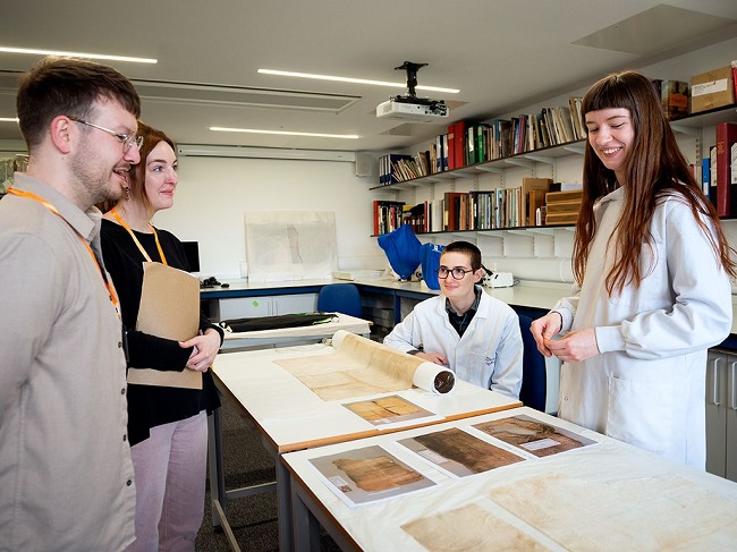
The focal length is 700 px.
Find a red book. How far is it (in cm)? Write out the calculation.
Location: (459, 144)
Opposite edges: (459, 121), (459, 168)
Span in pixels = 168 - 121 = 47 px
True span ~ 32.6 cm
Depth = focal length * true span / span in pixels = 700 * 32.6 / 47 = 485.5 cm
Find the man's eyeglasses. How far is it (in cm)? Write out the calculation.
Location: (120, 136)
Opposite edges: (67, 116), (142, 144)
Span in pixels = sqrt((142 - 67)**2 + (144 - 116)**2) = 80 px
True span ~ 15.9 cm
Depth = focal length * true span / span in pixels = 700 * 15.9 / 80 = 139.1 cm
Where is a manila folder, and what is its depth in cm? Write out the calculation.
Location: (168, 320)
Opposite edges: (167, 387), (168, 266)
Span in pixels = sqrt((168 - 167)**2 + (387 - 266)**2) = 121 px
True span ~ 29.6 cm
Depth = focal length * true span / span in pixels = 700 * 29.6 / 121 = 171.2 cm
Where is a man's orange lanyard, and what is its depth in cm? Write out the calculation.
Location: (81, 239)
Opposite edges: (15, 188), (119, 316)
Span in pixels = sqrt((119 - 15)**2 + (316 - 188)**2) = 165 px
True span ~ 34.5 cm
Depth = focal length * true span / span in pixels = 700 * 34.5 / 165 = 146.4 cm
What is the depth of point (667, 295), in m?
1.597
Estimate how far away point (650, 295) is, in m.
1.600
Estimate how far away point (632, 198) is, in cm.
160.9
